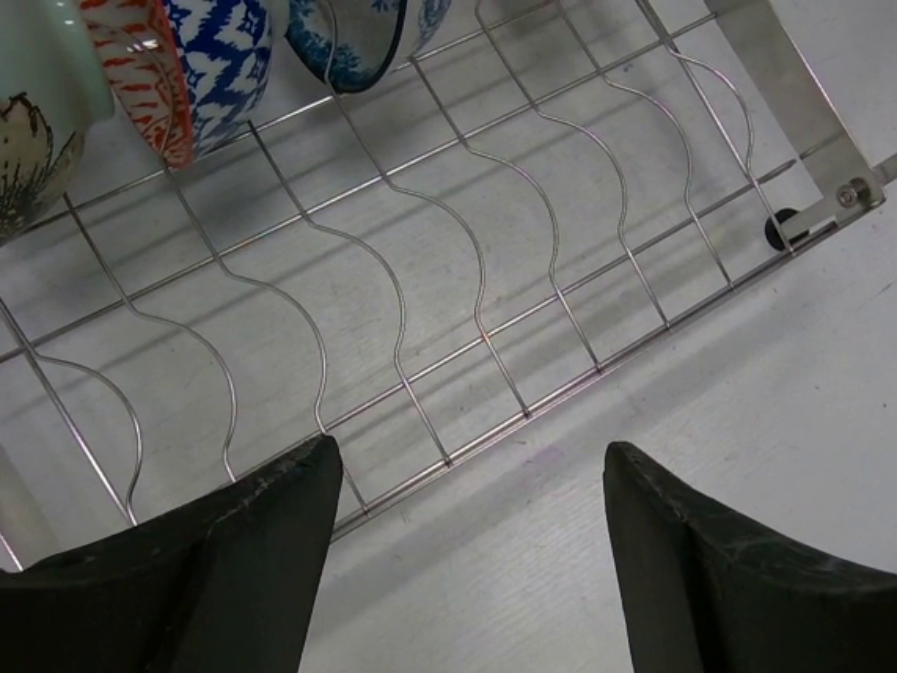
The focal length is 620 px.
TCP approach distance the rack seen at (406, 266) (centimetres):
15.5
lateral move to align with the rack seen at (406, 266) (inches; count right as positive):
-1.5
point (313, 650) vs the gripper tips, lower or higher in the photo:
lower
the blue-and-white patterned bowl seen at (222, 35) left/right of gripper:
left
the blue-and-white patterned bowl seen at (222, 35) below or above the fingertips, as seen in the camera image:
above
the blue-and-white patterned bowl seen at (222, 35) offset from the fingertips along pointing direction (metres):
0.120
